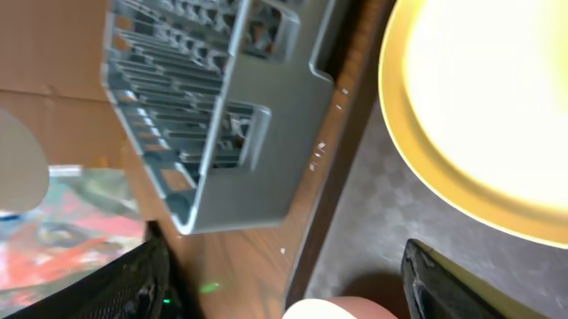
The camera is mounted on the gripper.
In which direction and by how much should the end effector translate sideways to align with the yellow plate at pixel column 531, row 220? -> right: 122 millimetres
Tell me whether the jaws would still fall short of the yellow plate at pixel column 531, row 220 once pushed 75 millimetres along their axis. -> no
